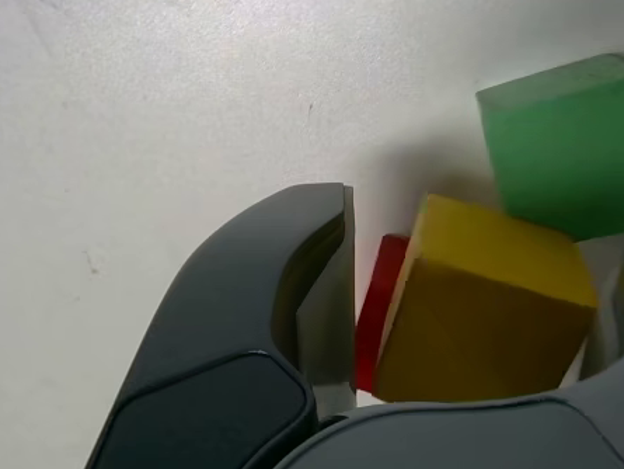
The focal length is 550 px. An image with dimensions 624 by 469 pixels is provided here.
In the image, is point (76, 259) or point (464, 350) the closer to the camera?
point (464, 350)

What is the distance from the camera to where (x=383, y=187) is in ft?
0.61

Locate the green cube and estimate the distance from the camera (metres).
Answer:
[574,146], 0.133 metres

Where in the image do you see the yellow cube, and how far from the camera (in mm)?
(485, 304), 112 mm

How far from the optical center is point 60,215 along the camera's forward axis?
22.1 cm

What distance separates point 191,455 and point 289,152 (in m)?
0.14

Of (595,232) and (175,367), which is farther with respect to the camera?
(595,232)

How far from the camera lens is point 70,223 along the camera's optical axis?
0.22 m

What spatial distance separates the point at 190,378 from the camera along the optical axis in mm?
74

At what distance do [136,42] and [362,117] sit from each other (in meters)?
0.08

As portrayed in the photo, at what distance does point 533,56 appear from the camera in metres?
0.16

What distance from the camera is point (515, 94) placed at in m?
0.15

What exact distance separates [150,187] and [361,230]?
0.261 ft

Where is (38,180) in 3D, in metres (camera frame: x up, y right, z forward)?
(0.021, -0.105, 0.216)

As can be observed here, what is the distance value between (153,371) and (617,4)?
15.1 cm

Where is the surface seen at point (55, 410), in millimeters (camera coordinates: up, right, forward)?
(-89, -129, 275)

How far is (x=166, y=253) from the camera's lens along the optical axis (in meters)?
0.22

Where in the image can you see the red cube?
[380,308]

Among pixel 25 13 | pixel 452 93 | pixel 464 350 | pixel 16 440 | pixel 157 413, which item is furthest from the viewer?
pixel 16 440

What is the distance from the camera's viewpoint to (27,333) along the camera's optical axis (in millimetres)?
255
